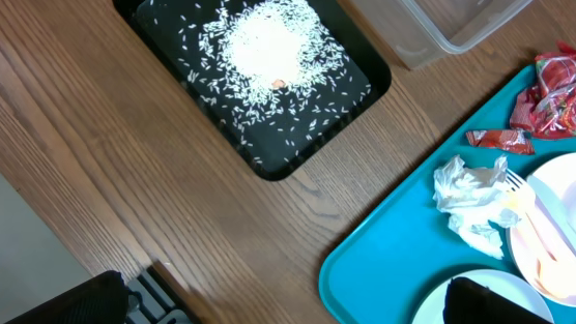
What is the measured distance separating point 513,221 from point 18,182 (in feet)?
1.786

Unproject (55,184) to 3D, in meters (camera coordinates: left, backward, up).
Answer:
(0.262, -0.375, -0.026)

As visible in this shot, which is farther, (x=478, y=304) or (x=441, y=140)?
(x=441, y=140)

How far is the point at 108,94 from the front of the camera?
382 millimetres

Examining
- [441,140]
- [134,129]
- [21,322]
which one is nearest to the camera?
[21,322]

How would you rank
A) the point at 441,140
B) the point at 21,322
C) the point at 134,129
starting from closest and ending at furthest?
the point at 21,322
the point at 134,129
the point at 441,140

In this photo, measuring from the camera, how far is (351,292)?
0.395 metres

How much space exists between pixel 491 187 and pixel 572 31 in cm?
26.0

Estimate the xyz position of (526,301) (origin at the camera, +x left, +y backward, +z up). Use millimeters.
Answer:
(-293, -405, -172)

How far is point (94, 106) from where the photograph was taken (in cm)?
38.1

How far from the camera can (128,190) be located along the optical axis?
0.381 m

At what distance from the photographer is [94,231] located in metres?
0.376

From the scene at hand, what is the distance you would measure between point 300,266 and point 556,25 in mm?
444

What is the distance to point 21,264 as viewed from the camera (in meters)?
1.111

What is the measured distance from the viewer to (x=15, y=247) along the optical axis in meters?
1.111

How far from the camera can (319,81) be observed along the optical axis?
400 mm

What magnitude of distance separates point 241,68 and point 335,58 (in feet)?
0.363

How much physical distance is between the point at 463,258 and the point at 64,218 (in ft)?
1.546

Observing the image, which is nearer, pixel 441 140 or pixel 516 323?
pixel 516 323

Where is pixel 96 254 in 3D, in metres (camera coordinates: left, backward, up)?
(0.216, -0.375, -0.105)

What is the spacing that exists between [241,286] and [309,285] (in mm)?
79

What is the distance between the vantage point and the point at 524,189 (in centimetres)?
38.7

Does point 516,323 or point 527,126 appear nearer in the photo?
point 516,323
